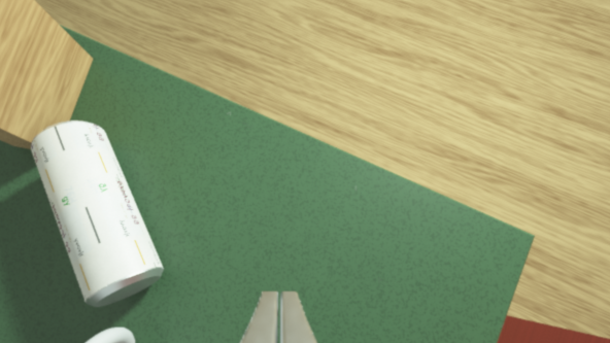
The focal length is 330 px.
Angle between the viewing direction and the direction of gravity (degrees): 16°
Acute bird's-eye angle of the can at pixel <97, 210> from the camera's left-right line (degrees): 61°
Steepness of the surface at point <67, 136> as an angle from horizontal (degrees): 25°
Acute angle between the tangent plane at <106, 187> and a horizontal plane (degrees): 50°
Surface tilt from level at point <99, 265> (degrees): 3°
